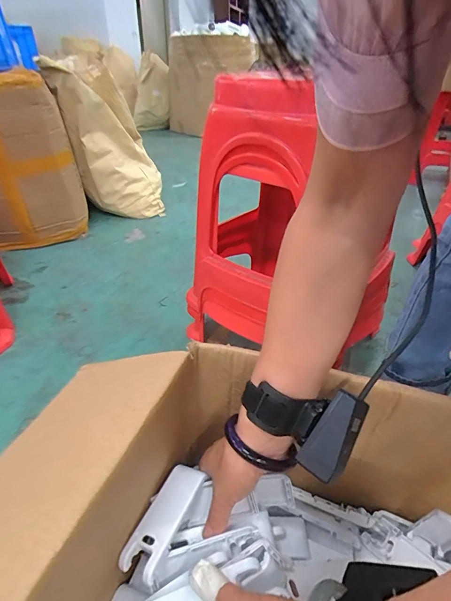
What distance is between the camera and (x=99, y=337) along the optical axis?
874 millimetres

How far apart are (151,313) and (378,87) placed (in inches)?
32.29

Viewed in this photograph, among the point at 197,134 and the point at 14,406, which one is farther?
the point at 197,134

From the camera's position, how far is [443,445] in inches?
13.51

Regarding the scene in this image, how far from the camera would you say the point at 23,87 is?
105.3cm

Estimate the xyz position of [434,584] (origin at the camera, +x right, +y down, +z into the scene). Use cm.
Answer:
(12.8, 17.4, 21.8)

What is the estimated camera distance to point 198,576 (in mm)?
284

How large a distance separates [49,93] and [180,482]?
1.175 metres

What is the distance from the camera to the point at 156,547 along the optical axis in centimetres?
31.8

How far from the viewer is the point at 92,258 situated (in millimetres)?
1190

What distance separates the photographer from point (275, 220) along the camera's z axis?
3.076 ft

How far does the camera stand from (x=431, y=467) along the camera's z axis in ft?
1.212

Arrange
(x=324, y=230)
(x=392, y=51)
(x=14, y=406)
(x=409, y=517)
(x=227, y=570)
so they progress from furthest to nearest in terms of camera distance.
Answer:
(x=14, y=406), (x=409, y=517), (x=227, y=570), (x=324, y=230), (x=392, y=51)

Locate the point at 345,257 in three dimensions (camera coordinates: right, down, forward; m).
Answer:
(0.091, -0.033, 0.270)

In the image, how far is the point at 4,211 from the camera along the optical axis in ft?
3.919

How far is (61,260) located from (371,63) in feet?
3.898

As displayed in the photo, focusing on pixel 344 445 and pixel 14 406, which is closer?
pixel 344 445

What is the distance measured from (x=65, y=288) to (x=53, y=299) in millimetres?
59

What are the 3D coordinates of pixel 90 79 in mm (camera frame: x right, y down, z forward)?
(-469, -768, 1234)

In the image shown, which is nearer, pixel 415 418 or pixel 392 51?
pixel 392 51

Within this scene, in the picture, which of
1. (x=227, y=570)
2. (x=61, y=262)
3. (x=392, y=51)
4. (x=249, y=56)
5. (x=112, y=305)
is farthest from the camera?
(x=249, y=56)

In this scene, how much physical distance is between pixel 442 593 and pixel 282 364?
0.541ft

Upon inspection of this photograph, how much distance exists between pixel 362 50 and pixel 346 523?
45.9cm
